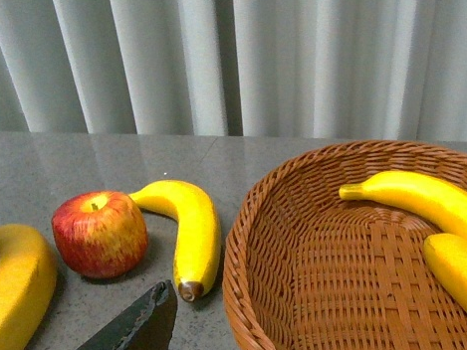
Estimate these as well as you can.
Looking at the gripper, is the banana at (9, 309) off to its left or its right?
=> Left.
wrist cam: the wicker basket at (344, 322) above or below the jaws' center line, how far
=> Down: 0.147 m.
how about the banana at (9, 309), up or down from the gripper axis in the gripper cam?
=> Down.
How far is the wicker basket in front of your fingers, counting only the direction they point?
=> 0.125 m.
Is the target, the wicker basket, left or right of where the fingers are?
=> Right.
